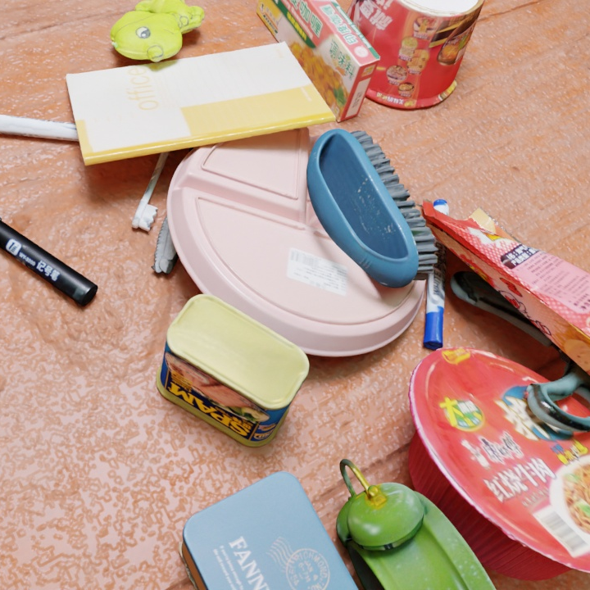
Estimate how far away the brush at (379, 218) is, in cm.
58.2
